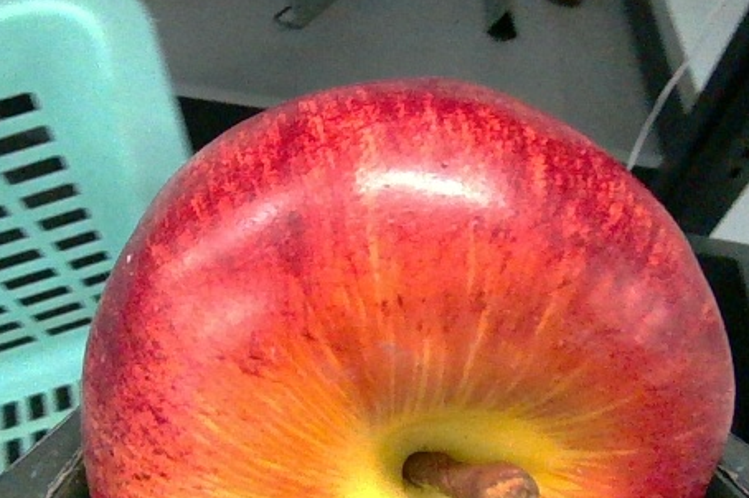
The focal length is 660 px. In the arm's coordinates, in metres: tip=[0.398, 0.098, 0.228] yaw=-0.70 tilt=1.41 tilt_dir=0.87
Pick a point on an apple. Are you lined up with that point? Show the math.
Apple: at (413, 376)
Spot straight below the gripper: (381, 399)
Offset right in the picture ≈ -0.001 m
Offset up in the picture ≈ -0.022 m (as if seen from straight overhead; perspective puts the point's pixel above the landing spot)
Picture right, in the arm's axes = (cos(yaw), sin(yaw)) = (cos(-0.70), sin(-0.70)) = (0.765, -0.644)
Picture up, in the arm's axes = (-sin(yaw), cos(yaw)) = (0.644, 0.765)
Move = offset right × picture right + offset up × picture up = -0.001 × (0.765, -0.644) + (-0.022) × (0.644, 0.765) = (-0.015, -0.016) m
New position = tip + move = (0.398, 0.098) + (-0.015, -0.016) = (0.383, 0.082) m
Distance to move = √((-0.015)² + (-0.016)²) = 0.022 m
Lined up (within 0.02 m)? 0.022 ≥ 0.02, so no
